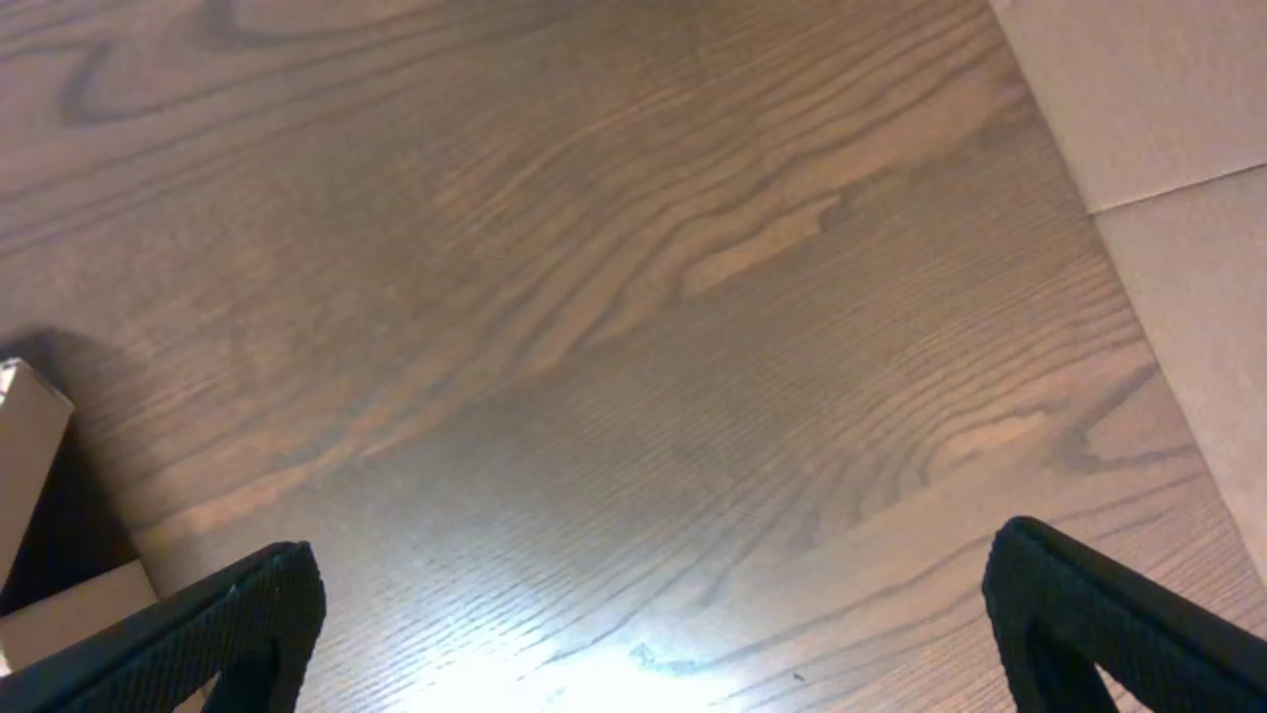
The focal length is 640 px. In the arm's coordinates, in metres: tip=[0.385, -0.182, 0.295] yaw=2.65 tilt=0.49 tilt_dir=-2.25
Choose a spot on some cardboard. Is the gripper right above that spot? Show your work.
Cardboard: pixel (1145, 68)
Spot straight below the gripper: (579, 437)
Offset right in the image ≈ 0.320 m
Offset up in the image ≈ 0.217 m
Image right, in the arm's axes = (cos(yaw), sin(yaw)) = (cos(2.65), sin(2.65)) = (-0.882, 0.472)
Image up, in the arm's axes = (-sin(yaw), cos(yaw)) = (-0.472, -0.882)
Move = offset right · image right + offset up · image up = 0.320 · (-0.882, 0.472) + 0.217 · (-0.472, -0.882) = (-0.385, -0.040) m
New position = tip + move = (0.385, -0.182) + (-0.385, -0.040) = (0.000, -0.222) m
Distance to move = √((-0.385)² + (-0.040)²) = 0.387 m
Lined up (within 0.02 m)? 0.387 ≥ 0.02, so no
